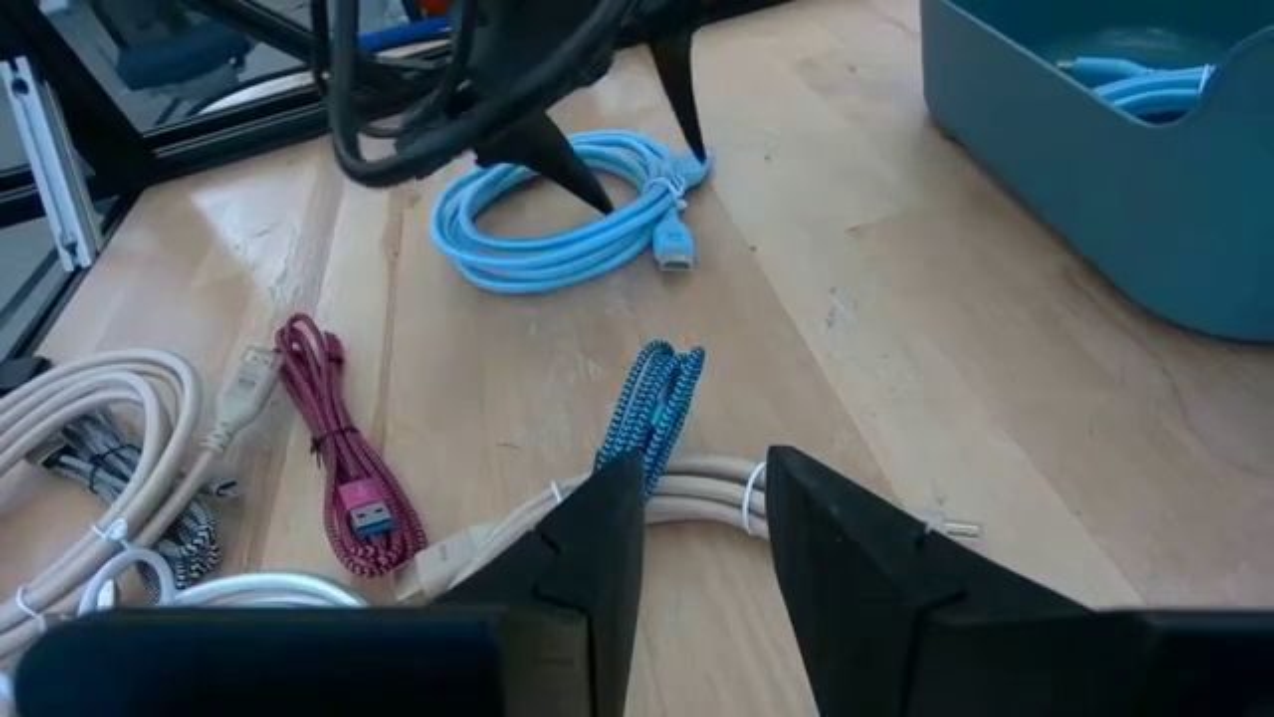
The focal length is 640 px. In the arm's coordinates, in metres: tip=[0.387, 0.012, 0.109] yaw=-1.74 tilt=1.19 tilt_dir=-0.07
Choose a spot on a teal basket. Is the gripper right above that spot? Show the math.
Teal basket: at (1151, 192)
Going straight down, the gripper lands at: (761, 700)
Gap right in the picture ≈ 0.154 m
Gap up in the picture ≈ 0.131 m
Picture right, in the arm's axes = (cos(yaw), sin(yaw)) = (cos(-1.74), sin(-1.74)) = (-0.168, -0.986)
Picture up, in the arm's axes = (-sin(yaw), cos(yaw)) = (0.986, -0.168)
Move = gap right × picture right + gap up × picture up = 0.154 × (-0.168, -0.986) + 0.131 × (0.986, -0.168) = (0.103, -0.174) m
Target = tip + move = (0.387, 0.012) + (0.103, -0.174) = (0.490, -0.162) m
Length of the move = √(0.103² + (-0.174)²) = 0.202 m
Lined up (within 0.02 m)? 0.202 ≥ 0.02, so no
